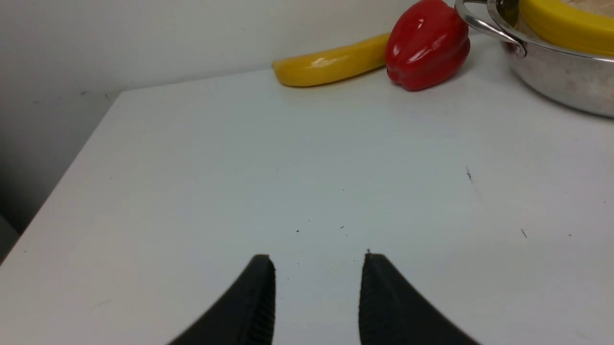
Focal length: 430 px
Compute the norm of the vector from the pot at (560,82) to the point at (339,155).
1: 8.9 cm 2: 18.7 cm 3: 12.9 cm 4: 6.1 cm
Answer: 2: 18.7 cm
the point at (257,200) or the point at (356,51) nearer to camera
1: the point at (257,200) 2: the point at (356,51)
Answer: 1: the point at (257,200)
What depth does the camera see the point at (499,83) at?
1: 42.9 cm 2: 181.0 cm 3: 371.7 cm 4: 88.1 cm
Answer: 1: 42.9 cm
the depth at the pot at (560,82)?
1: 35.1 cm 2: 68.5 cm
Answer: 1: 35.1 cm
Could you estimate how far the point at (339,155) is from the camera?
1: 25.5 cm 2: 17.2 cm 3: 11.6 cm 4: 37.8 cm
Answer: 4: 37.8 cm
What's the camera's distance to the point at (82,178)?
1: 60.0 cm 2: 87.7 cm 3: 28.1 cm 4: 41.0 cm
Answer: 4: 41.0 cm
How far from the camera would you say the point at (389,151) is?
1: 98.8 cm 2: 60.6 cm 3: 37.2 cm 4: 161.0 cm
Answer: 3: 37.2 cm
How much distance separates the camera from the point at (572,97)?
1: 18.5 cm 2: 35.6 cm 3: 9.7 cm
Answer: 2: 35.6 cm
